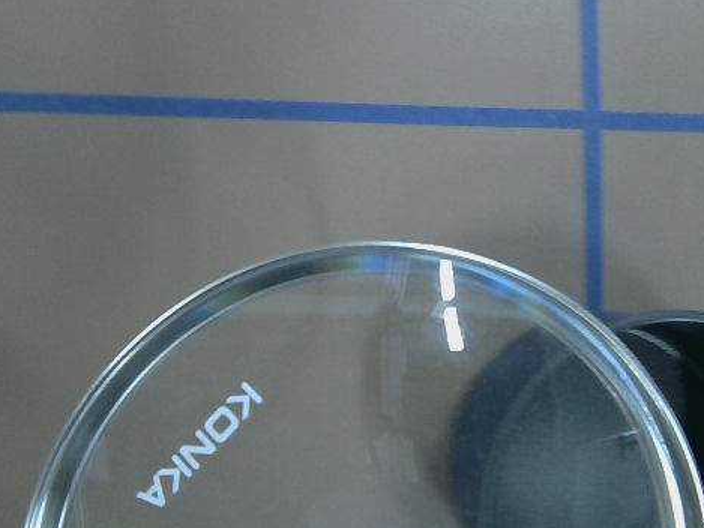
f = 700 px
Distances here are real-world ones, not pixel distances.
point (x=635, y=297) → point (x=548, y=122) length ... 10.5 cm
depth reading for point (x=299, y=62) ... 35.8 cm
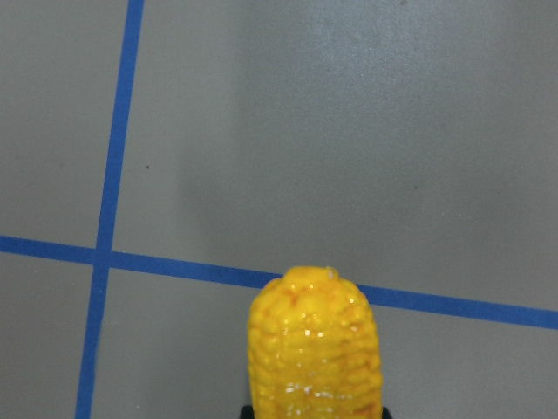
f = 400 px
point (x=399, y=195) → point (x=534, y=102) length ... 8.9 cm
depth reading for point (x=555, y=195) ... 22.0 cm
